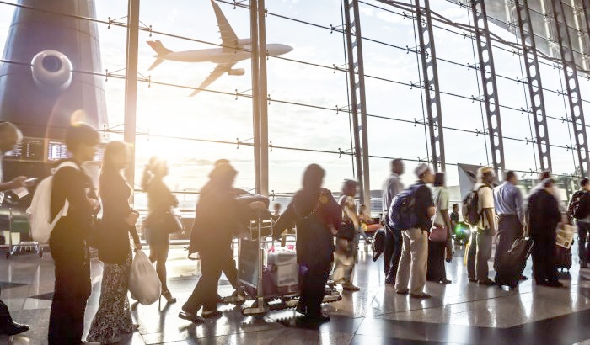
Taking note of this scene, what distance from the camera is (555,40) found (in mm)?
14297

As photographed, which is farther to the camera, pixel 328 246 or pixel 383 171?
pixel 383 171

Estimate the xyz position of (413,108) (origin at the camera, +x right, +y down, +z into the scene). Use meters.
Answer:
(2.99, -1.63, 10.32)

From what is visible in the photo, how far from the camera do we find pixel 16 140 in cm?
249

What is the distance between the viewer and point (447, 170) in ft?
35.1

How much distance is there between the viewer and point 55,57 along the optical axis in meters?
6.22

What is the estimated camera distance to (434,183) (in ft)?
15.6

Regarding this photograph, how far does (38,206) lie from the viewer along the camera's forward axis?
1.94 m

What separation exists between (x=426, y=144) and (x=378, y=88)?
6.54 feet

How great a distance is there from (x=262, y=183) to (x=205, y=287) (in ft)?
16.0

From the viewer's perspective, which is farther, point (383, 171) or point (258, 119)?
point (383, 171)

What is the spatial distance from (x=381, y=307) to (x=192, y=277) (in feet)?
7.93

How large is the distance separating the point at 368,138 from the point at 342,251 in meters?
5.68

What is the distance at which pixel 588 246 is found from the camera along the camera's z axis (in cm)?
593

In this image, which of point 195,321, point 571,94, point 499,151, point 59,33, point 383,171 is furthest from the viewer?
point 571,94

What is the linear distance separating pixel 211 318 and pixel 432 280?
2.82 meters

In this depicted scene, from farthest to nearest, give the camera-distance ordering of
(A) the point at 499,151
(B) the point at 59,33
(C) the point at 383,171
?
(A) the point at 499,151 > (C) the point at 383,171 > (B) the point at 59,33

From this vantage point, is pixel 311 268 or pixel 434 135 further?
pixel 434 135

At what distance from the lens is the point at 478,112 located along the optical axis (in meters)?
11.6

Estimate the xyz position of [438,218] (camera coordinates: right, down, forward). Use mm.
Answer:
(1625, 519, 4625)

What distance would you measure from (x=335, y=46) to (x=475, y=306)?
23.7 ft

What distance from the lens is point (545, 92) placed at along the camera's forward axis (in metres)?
13.2

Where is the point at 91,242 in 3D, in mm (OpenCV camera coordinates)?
(-1089, 377, 2189)
